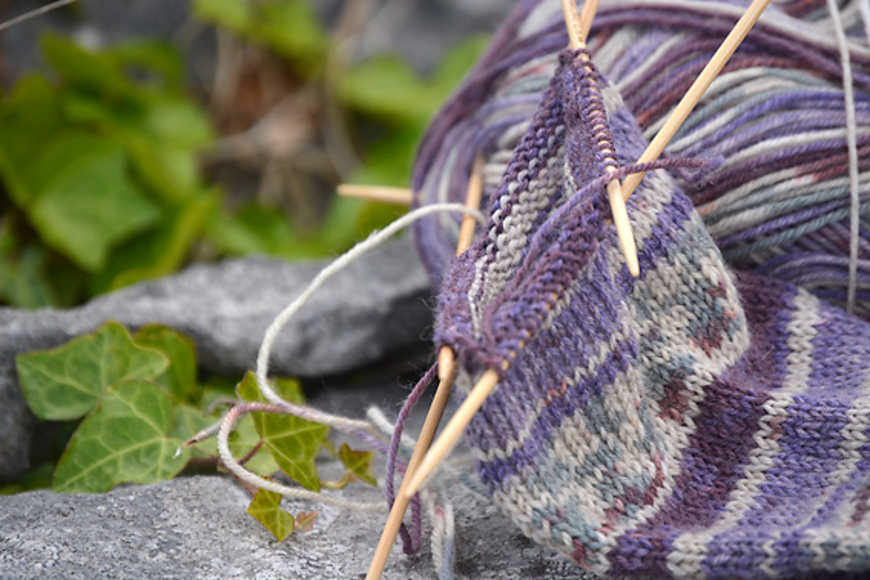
the green leaf at 83,372 depth	25.5 centimetres
